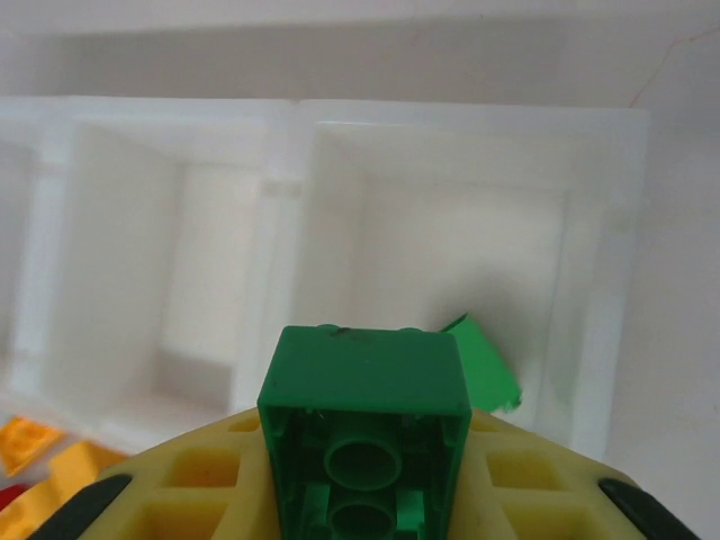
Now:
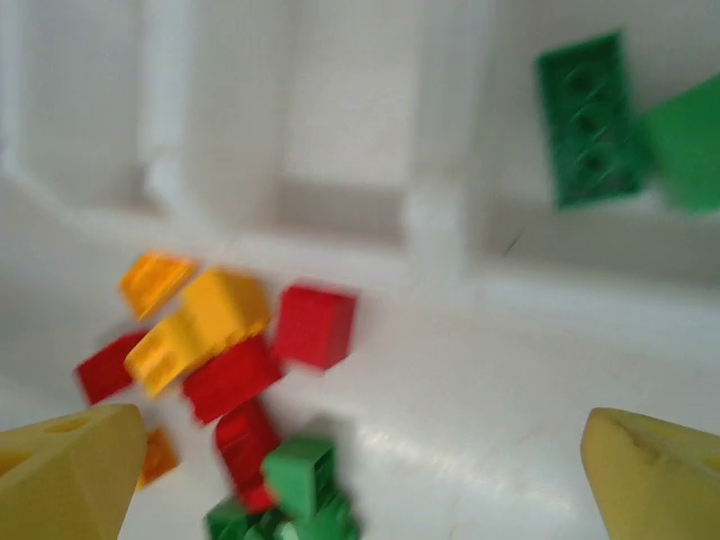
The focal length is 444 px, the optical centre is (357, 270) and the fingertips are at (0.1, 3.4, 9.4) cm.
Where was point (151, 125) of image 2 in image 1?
[17, 330]
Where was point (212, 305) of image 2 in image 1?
[78, 481]
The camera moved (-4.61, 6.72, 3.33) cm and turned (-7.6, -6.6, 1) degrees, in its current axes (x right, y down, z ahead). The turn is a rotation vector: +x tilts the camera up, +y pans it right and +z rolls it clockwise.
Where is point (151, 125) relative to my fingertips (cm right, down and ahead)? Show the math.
Same point in image 1: (17, 330)
Lens distortion: small
Without the rotation = (17, 330) rotated by (7.6, 6.6, -1) degrees = (95, 273)
Shift in y = 273 - 125 = 148 px
Pixels from centre = 273 - 270 = 3 px
Depth = (focal length * move down - pixels from centre * move ahead) / shift = (444 * 6.72 - 3 * 3.33) / 148 = (2983.68 - 9.99) / 148 = 2973.69 / 148 = 20.1 cm
Right of the camera ≈ -9.5 cm
Down from the camera ≈ -6.6 cm
Offset = (right, down, depth) - fingertips = (-9.5, -6.6, 20.1) - (0.1, 3.4, 9.4) = (-9.6, -10.0, 10.7) cm
Is that point where the fingertips would close? no
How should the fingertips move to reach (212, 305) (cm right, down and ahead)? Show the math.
Same point in image 1: (78, 481)
Lens distortion: small
Without the rotation = (78, 481) rotated by (7.6, 6.6, -1) degrees = (159, 406)
Shift in y = 406 - 305 = 101 px
Pixels from centre = 406 - 270 = 136 px
Depth = (focal length * move down - pixels from centre * move ahead) / shift = (444 * 6.72 - 136 * 3.33) / 101 = (2983.68 - 452.88) / 101 = 2530.8 / 101 = 25.1 cm
Right of the camera = (x - centre x) * depth / focal length = (212 - 357) * 25.1 / 444 = -8.2 cm
Down from the camera = (y - centre y) * depth / focal length = (305 - 270) * 25.1 / 444 = 2.0 cm
Offset = (right, down, depth) - fingertips = (-8.2, 2.0, 25.1) - (0.1, 3.4, 9.4) = (-8.3, -1.4, 15.7) cm
Is that point where the fingertips would close? no
